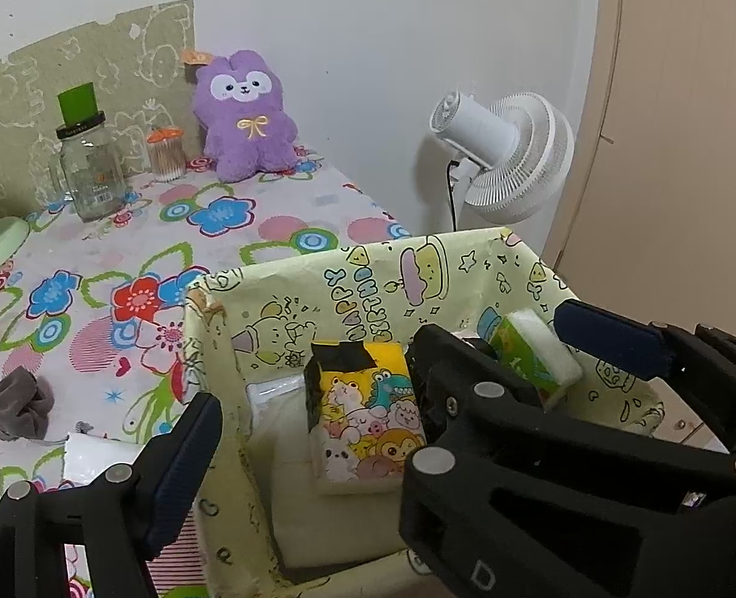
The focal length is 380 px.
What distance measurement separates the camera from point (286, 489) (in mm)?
156

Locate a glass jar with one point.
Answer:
[91, 167]

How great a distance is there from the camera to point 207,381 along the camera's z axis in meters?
0.14

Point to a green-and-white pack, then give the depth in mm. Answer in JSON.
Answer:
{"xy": [532, 355], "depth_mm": 182}

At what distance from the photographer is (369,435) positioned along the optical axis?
15.6cm

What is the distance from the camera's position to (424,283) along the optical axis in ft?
0.74

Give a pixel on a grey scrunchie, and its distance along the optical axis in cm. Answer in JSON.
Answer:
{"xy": [20, 405], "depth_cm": 16.9}

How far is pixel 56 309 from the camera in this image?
0.928 feet

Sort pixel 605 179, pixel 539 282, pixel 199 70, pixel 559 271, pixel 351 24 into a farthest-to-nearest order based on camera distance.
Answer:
pixel 559 271 → pixel 605 179 → pixel 351 24 → pixel 199 70 → pixel 539 282

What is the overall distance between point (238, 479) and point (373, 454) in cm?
5.7

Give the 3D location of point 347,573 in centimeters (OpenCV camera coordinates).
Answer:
(-0.4, 8.2, 9.1)

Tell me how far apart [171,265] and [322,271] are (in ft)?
0.75

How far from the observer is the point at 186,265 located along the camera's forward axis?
0.34 metres

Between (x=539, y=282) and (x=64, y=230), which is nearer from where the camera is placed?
(x=539, y=282)

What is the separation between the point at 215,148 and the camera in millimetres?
468

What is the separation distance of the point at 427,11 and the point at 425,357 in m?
0.77

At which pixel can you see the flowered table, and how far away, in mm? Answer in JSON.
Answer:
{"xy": [217, 222], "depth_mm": 406}

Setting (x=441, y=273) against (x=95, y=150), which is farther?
(x=95, y=150)

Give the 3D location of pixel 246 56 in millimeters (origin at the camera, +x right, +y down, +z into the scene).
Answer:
(-184, -388, 484)

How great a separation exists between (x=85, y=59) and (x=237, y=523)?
0.64m

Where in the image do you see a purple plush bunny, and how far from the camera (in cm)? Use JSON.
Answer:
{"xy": [246, 117], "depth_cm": 46.0}

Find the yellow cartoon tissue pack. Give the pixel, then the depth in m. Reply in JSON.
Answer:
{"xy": [365, 417], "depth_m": 0.162}

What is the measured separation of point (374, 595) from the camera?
0.08m
